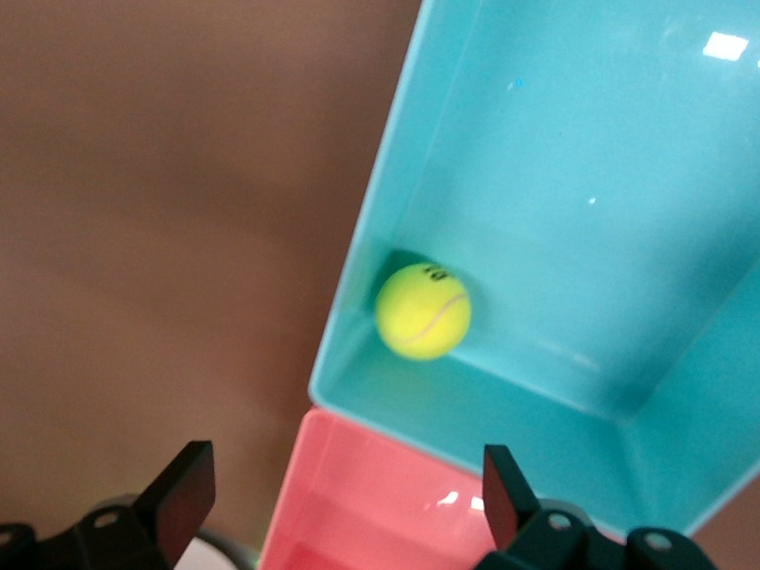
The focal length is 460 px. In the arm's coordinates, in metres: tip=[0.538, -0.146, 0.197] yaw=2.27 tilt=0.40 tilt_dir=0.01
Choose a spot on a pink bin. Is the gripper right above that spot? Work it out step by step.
Pink bin: pixel (368, 504)
Spot straight below the gripper: (423, 288)
Offset right in the image ~ -0.058 m
Offset up in the image ~ -0.275 m
Image right, in the arm's axes = (cos(yaw), sin(yaw)) = (cos(2.27), sin(2.27)) = (-0.644, 0.765)
Image up, in the arm's axes = (-sin(yaw), cos(yaw)) = (-0.765, -0.644)
Move = offset right * image right + offset up * image up = -0.058 * (-0.644, 0.765) + (-0.275) * (-0.765, -0.644) = (0.248, 0.133) m
Goal = tip + move = (0.538, -0.146) + (0.248, 0.133) = (0.786, -0.013) m
Distance to move = sqrt(0.248**2 + 0.133**2) = 0.281 m
Lined up (within 0.02 m)? 0.281 >= 0.02, so no
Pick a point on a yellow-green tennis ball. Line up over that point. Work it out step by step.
Yellow-green tennis ball: pixel (423, 309)
Spot straight below the gripper: (423, 288)
Offset right in the image ~ 0.002 m
Offset up in the image ~ -0.012 m
Image right, in the arm's axes = (cos(yaw), sin(yaw)) = (cos(2.27), sin(2.27)) = (-0.644, 0.765)
Image up, in the arm's axes = (-sin(yaw), cos(yaw)) = (-0.765, -0.644)
Move = offset right * image right + offset up * image up = 0.002 * (-0.644, 0.765) + (-0.012) * (-0.765, -0.644) = (0.008, 0.009) m
Goal = tip + move = (0.538, -0.146) + (0.008, 0.009) = (0.546, -0.137) m
Distance to move = sqrt(0.008**2 + 0.009**2) = 0.012 m
Lined up to begin with (within 0.02 m)? 0.012 < 0.02, so yes
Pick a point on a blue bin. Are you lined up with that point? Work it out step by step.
Blue bin: pixel (568, 159)
Spot straight below the gripper: (423, 288)
Offset right in the image ~ 0.082 m
Offset up in the image ~ 0.076 m
Image right, in the arm's axes = (cos(yaw), sin(yaw)) = (cos(2.27), sin(2.27)) = (-0.644, 0.765)
Image up, in the arm's axes = (-sin(yaw), cos(yaw)) = (-0.765, -0.644)
Move = offset right * image right + offset up * image up = 0.082 * (-0.644, 0.765) + 0.076 * (-0.765, -0.644) = (-0.111, 0.014) m
Goal = tip + move = (0.538, -0.146) + (-0.111, 0.014) = (0.427, -0.132) m
Distance to move = sqrt((-0.111)**2 + 0.014**2) = 0.112 m
Lined up (within 0.02 m)? 0.112 >= 0.02, so no
